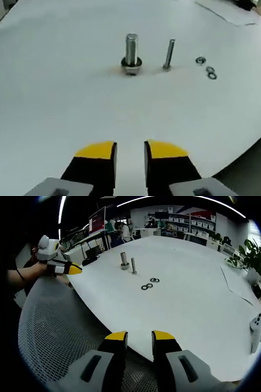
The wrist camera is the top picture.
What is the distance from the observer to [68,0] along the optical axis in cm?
54.3

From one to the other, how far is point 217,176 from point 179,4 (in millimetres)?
587

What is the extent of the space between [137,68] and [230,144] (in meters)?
0.190

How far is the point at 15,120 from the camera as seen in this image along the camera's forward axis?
20.3 centimetres

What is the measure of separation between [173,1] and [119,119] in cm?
55.4

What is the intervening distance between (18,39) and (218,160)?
1.652 feet

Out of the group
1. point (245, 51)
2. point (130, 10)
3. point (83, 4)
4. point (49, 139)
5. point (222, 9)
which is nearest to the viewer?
point (49, 139)

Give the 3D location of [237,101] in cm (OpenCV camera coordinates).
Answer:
(18.4, 1.4, 23.9)

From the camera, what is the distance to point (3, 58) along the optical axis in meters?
0.295

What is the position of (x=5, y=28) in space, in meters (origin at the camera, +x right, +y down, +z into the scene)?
(-0.428, -0.216, 0.396)

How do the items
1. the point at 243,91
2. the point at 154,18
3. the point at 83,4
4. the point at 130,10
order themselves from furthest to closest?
1. the point at 83,4
2. the point at 130,10
3. the point at 154,18
4. the point at 243,91

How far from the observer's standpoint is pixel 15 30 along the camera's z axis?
1.254 feet

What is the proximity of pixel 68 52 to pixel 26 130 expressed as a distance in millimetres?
184

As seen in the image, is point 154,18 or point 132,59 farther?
point 154,18

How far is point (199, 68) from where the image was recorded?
29.1cm

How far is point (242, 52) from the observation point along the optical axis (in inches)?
13.29

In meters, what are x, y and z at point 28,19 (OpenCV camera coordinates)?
(-0.352, -0.252, 0.428)

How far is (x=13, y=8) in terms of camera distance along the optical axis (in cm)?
53.5

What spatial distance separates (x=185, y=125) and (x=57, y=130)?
0.564 feet

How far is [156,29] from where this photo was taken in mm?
386

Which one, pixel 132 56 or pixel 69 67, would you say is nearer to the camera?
pixel 132 56

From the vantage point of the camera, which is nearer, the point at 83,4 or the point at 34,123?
the point at 34,123

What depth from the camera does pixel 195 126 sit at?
0.699 feet
